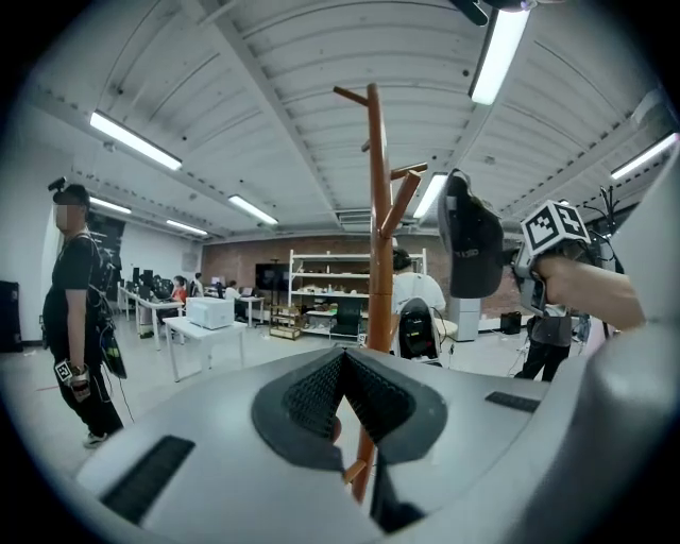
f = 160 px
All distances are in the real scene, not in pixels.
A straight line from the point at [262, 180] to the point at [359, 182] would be 162.0 cm long.
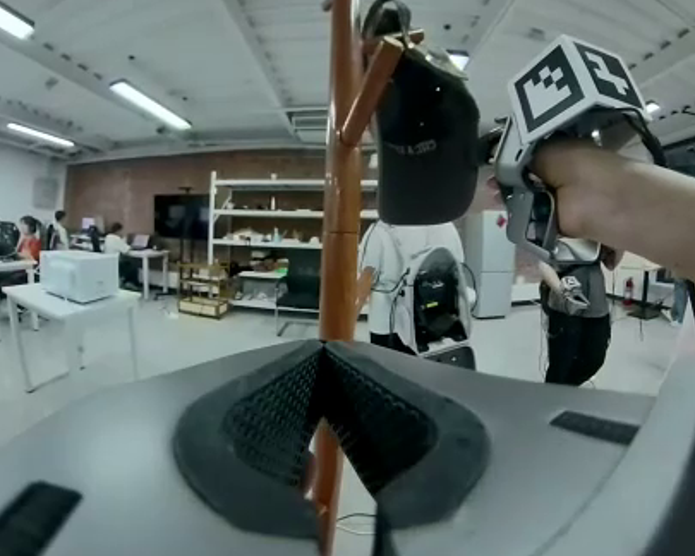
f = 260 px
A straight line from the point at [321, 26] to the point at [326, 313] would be 238.9 cm long.
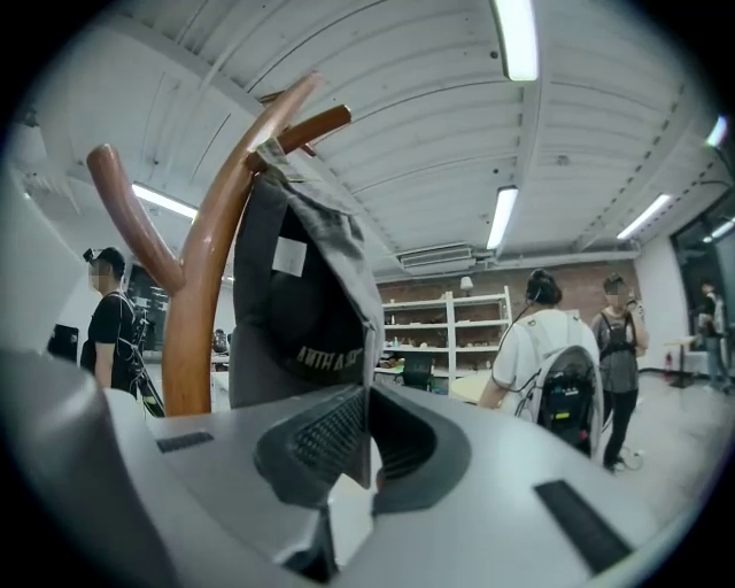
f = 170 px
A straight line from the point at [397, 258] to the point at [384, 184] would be 171.3 cm long.
